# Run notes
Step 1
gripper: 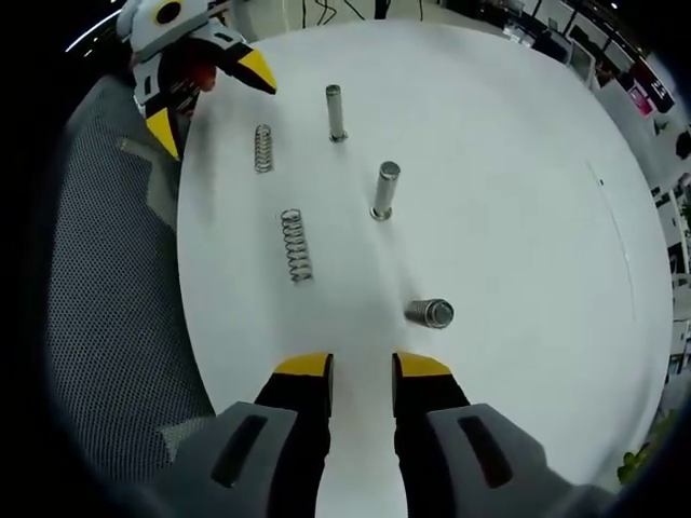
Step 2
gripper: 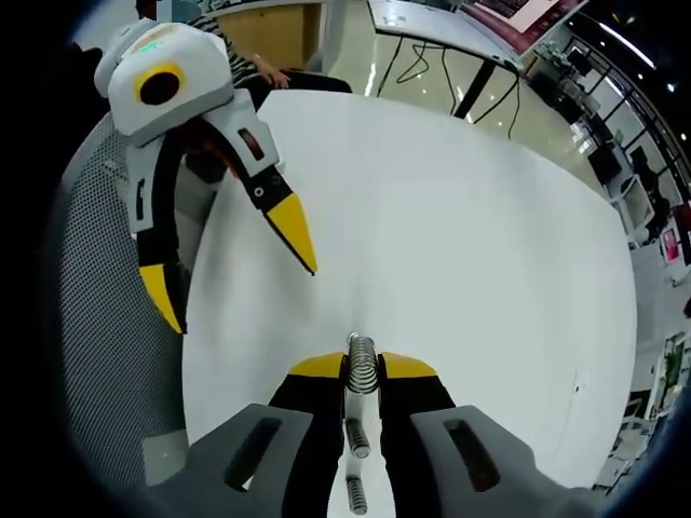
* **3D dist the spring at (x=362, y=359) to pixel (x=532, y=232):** 33 centimeters.
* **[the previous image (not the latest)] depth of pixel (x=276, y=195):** 18 centimeters.
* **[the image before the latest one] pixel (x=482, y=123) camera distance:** 21 centimeters.
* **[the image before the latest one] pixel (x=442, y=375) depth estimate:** 7 centimeters.
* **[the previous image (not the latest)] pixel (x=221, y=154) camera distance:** 20 centimeters.
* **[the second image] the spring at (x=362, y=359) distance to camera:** 11 centimeters.
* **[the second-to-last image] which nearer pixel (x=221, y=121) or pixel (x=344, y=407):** Pixel (x=344, y=407).
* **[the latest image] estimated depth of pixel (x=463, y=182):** 28 centimeters.
